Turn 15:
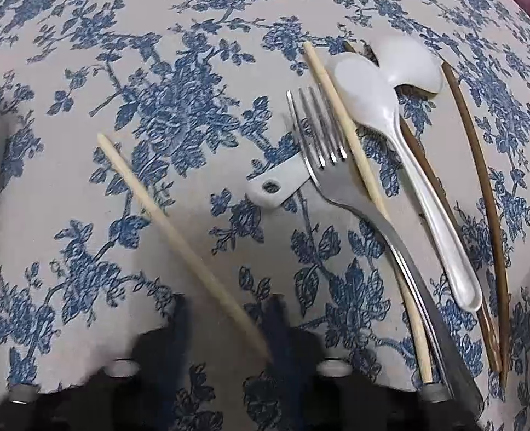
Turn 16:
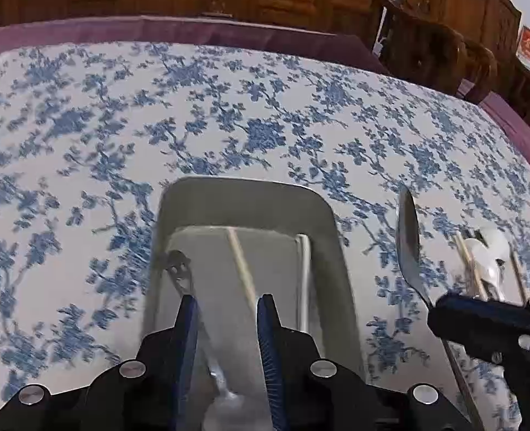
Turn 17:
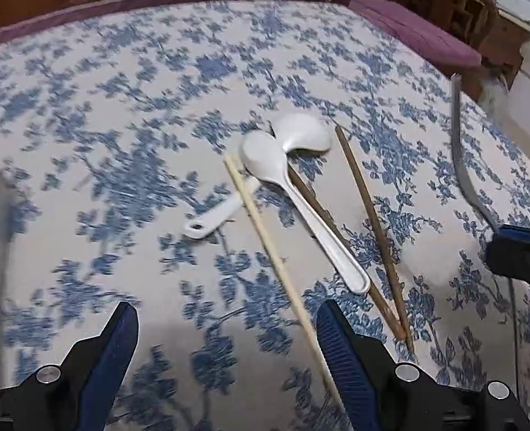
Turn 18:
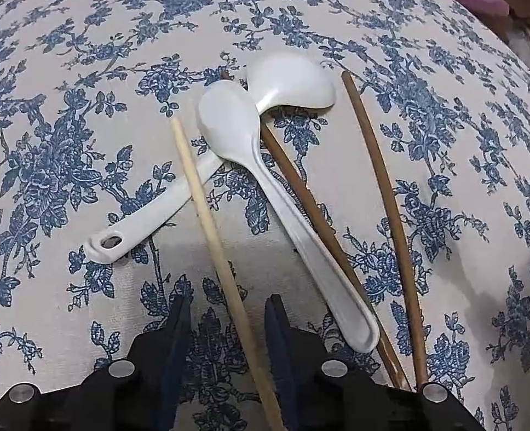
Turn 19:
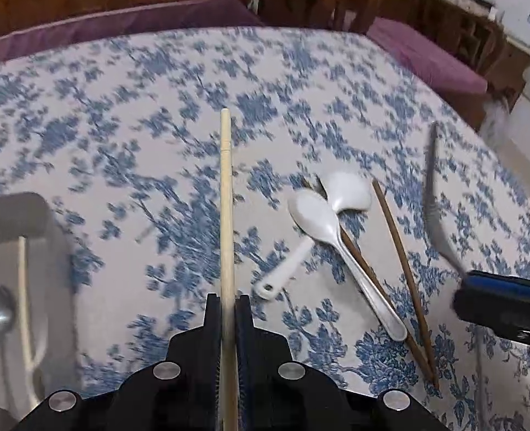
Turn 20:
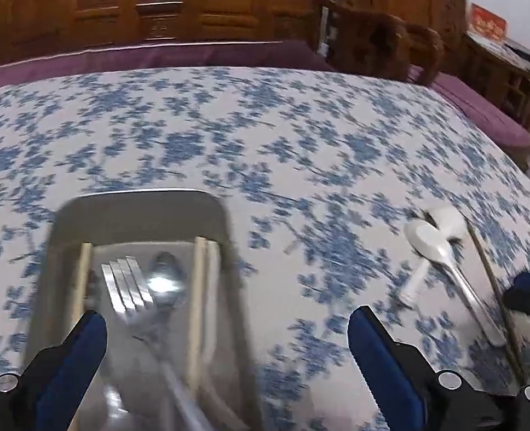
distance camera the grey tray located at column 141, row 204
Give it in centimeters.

Roughly 23.4 centimeters from the viewpoint.

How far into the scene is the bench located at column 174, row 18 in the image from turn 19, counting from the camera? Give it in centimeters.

Depth: 84.8 centimeters.

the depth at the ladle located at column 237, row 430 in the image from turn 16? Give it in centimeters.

About 16.7 centimeters.

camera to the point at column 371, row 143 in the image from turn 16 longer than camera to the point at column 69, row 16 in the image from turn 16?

no

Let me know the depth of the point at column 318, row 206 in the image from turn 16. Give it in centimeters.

Close to 25.0 centimeters.

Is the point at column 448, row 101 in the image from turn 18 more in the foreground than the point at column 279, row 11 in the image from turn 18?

yes

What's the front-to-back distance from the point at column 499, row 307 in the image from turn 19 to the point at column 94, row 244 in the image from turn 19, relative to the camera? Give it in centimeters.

Roughly 12.1 centimeters.

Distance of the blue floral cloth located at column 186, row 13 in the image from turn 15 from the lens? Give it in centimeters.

That's 19.7 centimeters.

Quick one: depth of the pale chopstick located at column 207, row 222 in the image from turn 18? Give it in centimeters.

Approximately 14.3 centimeters.

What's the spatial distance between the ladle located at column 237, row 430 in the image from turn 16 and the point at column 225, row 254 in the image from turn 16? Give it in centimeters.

Around 13.3 centimeters.

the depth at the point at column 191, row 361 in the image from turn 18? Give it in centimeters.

It's about 11.7 centimeters away.

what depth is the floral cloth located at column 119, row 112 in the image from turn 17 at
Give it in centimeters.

The depth is 28.6 centimeters.

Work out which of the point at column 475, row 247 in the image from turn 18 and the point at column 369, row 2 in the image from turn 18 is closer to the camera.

The point at column 475, row 247 in the image from turn 18 is nearer the lens.

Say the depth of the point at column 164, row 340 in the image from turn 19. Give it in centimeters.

20.2 centimeters from the camera.

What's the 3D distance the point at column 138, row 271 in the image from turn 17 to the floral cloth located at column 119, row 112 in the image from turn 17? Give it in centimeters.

17.3 centimeters or so.

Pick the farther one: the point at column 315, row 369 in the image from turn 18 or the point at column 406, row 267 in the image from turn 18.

The point at column 406, row 267 in the image from turn 18 is the more distant one.

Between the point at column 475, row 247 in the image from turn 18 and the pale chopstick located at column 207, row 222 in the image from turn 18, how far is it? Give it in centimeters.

My estimate is 13.8 centimeters.

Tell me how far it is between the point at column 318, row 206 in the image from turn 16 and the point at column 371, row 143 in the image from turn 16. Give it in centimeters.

Looks like 21.6 centimeters.

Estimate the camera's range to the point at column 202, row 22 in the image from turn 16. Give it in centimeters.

94.6 centimeters.

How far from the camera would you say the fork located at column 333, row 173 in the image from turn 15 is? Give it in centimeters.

Around 15.4 centimeters.

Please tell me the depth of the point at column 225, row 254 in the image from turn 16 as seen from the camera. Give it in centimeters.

The depth is 25.9 centimeters.

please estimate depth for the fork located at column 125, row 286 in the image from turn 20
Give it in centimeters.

Depth: 21.1 centimeters.

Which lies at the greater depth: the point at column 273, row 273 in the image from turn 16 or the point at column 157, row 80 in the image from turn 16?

The more distant is the point at column 157, row 80 in the image from turn 16.

